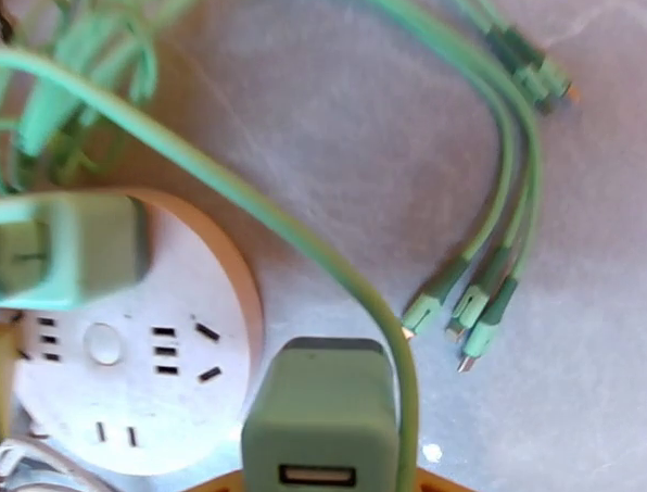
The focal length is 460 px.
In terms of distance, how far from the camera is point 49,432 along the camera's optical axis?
0.139m

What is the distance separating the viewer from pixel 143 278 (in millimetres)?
128

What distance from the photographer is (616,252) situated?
0.528 ft

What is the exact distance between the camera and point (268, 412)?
0.066m

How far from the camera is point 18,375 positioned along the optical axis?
13.5cm

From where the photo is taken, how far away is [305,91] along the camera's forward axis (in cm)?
15.3

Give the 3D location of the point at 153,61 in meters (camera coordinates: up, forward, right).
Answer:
(0.065, 0.143, -0.060)

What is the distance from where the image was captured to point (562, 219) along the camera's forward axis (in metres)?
0.159

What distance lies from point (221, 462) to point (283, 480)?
121 millimetres

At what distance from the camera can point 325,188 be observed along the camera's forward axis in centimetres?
15.7

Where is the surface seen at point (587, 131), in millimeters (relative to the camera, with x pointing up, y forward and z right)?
(45, 155, 106)

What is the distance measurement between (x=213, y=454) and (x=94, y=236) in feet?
0.375

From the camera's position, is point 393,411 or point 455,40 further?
point 455,40

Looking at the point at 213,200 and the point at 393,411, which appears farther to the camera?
the point at 213,200

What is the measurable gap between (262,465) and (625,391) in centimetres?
18.7

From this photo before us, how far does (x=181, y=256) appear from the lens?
0.429 ft

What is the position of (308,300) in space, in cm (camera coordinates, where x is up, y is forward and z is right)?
(-1.9, 16.1, -0.5)

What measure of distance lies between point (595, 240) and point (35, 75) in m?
0.239

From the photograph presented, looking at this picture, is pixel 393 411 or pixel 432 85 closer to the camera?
pixel 393 411

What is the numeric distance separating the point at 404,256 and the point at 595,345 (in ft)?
0.315
